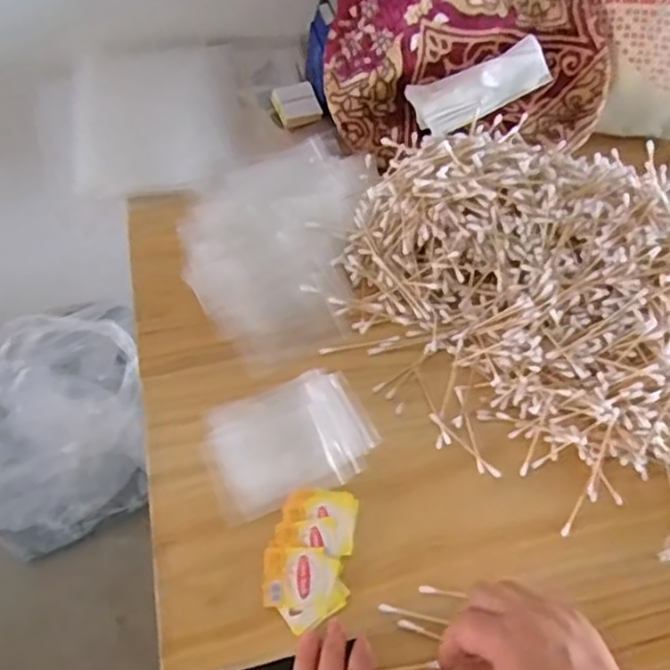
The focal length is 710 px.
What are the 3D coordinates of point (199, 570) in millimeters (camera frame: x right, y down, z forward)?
(-98, 170, 510)

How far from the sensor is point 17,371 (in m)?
0.85

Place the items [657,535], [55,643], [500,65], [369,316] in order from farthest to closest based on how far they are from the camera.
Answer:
[55,643] → [500,65] → [369,316] → [657,535]

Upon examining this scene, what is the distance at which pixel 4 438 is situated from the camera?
92.7cm

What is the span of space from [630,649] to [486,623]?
0.14 metres

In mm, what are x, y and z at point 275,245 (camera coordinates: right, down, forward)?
(-53, -81, 636)

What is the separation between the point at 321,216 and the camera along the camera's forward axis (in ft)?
2.12

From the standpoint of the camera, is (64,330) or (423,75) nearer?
(423,75)

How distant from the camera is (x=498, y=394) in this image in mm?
588

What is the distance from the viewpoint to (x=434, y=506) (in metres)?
0.56

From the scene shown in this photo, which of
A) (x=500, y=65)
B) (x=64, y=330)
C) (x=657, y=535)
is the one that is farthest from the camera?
(x=64, y=330)

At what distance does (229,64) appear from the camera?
0.79 m

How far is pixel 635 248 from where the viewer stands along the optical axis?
1.901ft

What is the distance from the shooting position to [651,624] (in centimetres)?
51.2

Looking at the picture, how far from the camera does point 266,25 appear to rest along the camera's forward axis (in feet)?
2.57

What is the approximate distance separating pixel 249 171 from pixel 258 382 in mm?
212

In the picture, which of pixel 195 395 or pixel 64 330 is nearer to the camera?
pixel 195 395

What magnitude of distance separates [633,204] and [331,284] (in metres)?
0.27

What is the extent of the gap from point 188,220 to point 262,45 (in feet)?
0.85

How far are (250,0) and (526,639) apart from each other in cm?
69.1

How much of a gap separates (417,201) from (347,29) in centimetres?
17.8

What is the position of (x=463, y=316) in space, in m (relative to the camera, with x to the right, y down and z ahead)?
(0.115, -0.016, 0.630)

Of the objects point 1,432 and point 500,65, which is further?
point 1,432
